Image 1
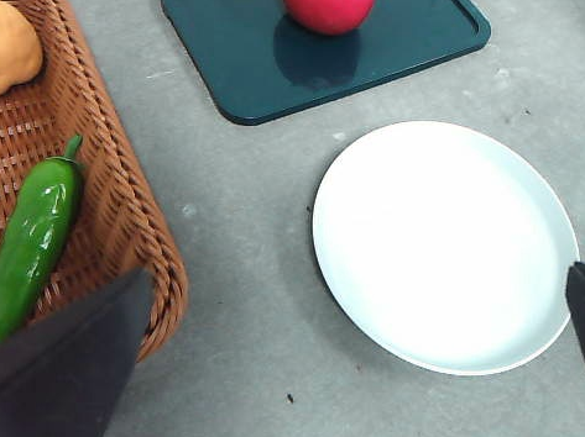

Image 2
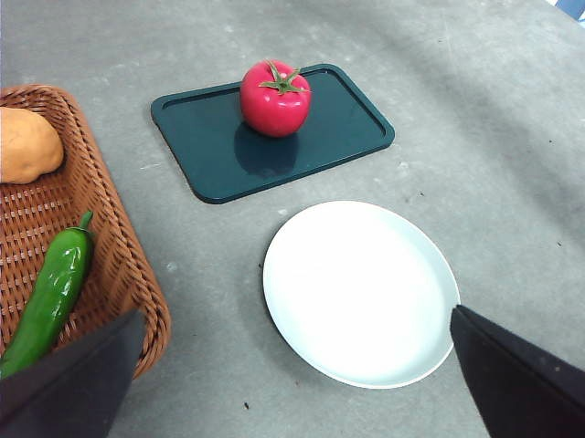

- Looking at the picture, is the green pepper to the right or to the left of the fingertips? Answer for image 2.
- Left.
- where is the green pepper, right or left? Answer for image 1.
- Left.
